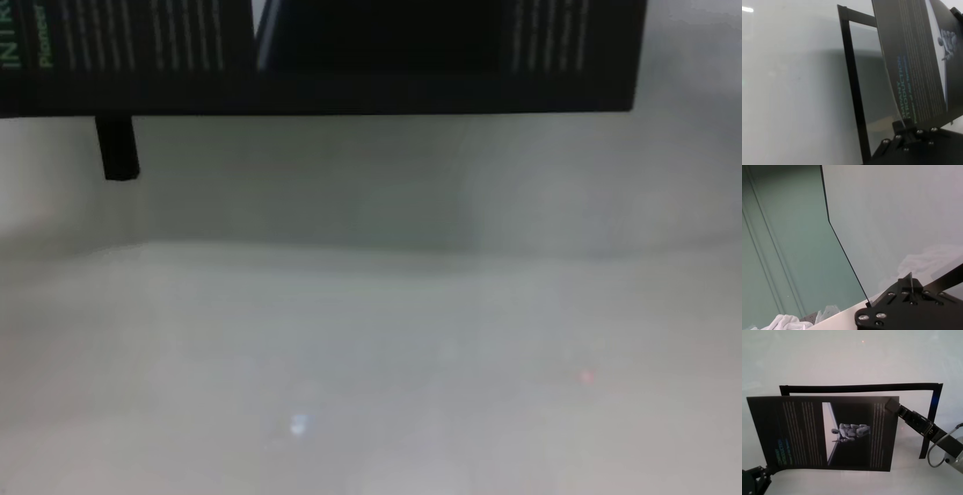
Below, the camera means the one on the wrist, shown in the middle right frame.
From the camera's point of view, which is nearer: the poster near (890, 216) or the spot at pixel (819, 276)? poster near (890, 216)
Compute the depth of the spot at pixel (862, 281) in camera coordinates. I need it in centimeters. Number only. 75.8
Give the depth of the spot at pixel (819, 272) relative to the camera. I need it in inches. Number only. 58.8
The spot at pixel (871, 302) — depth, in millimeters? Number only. 754
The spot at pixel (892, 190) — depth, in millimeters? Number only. 271
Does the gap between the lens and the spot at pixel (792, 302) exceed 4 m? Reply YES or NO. NO.
